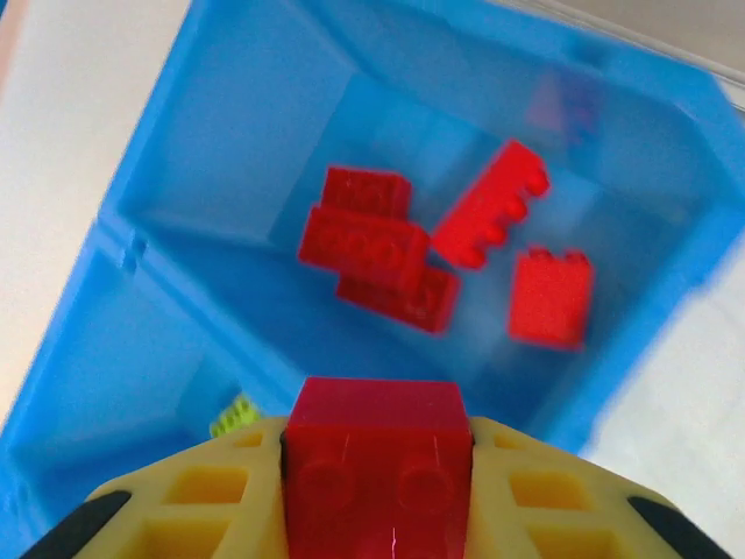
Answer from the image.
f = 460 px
Measuring sideways from the small red square plastic brick near (552,290), which edge of the frame, left or right, could a ruler reach only in the longest distance?
=> Left
Should someone behind the camera, looking the same way, grab the small red square plastic brick near (552,290) with their left or right hand to avoid reaching across their body?
=> Right
